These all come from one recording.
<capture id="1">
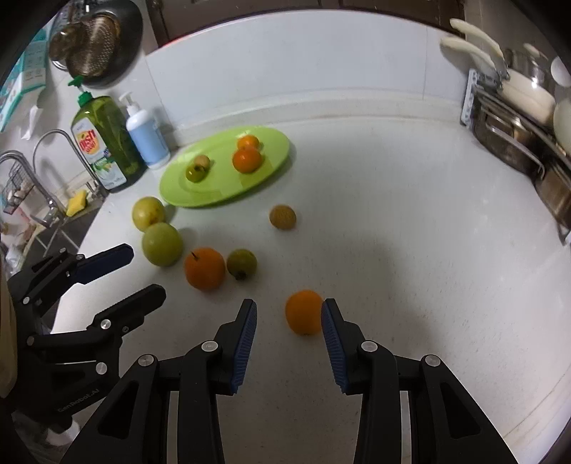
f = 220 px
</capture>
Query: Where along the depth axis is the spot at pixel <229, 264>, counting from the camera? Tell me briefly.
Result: The spot at pixel <229, 264> sits about 19.5 centimeters away.
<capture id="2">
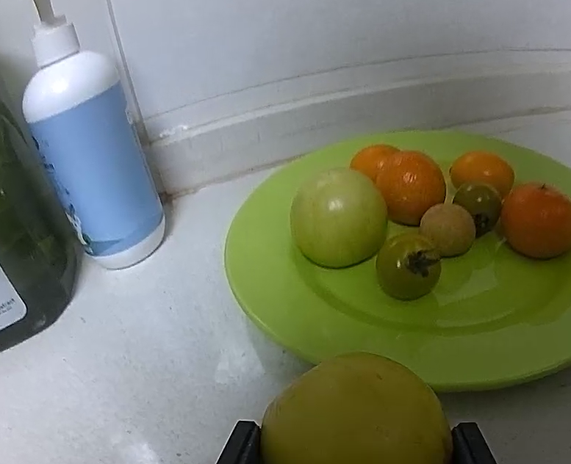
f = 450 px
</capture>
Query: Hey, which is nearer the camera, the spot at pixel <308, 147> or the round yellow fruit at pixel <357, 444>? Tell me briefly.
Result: It looks like the round yellow fruit at pixel <357, 444> is nearer.
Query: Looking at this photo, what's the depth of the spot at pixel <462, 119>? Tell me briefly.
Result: 37.0 centimeters or so.
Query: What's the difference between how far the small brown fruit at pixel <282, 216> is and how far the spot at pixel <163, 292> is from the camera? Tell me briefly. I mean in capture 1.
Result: Approximately 9.4 centimeters.
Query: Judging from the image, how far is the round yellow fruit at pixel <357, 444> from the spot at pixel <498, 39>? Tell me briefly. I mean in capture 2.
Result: About 38.6 centimeters, straight-line.
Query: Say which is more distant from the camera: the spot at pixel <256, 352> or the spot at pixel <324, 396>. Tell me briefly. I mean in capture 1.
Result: The spot at pixel <256, 352> is the more distant one.
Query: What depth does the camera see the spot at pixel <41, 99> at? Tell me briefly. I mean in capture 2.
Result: About 21.3 centimeters from the camera.
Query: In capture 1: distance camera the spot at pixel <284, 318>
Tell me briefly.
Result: The depth is 17.9 centimeters.
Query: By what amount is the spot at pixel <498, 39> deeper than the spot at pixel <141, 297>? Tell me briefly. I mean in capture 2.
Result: About 9.8 centimeters.
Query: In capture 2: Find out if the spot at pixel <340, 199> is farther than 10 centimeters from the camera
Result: yes
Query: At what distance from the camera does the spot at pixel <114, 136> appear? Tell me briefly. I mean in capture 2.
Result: It's 23.9 centimeters away.
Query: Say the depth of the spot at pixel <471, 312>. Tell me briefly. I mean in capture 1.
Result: It's about 14.8 centimeters away.
